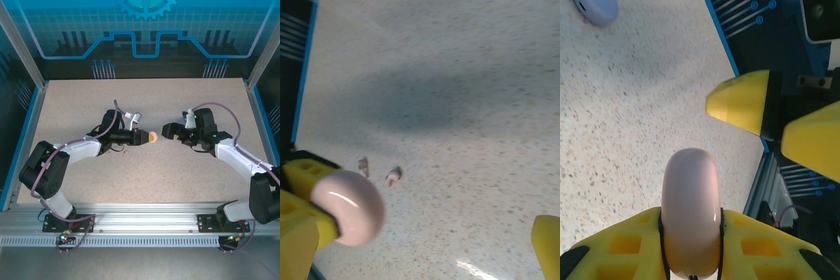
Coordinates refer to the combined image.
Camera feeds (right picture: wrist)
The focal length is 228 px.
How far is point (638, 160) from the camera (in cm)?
25.5
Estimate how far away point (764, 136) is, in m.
0.208
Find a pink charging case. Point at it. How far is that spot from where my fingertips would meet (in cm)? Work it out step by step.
Where the fingertips would meet: at (693, 222), depth ~ 9.3 cm
Pink charging case: at (690, 198), depth ~ 7.1 cm
Forward = object depth - fingertip depth = 7.1 - 9.3 = -2.2 cm
Right of the fingertips ~ -0.1 cm
Down from the fingertips ~ -1.6 cm
Distance = sqrt(forward**2 + right**2 + down**2) = sqrt((-2.2)**2 + (-0.1)**2 + (-1.6)**2) = 2.7 cm
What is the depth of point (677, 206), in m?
0.071
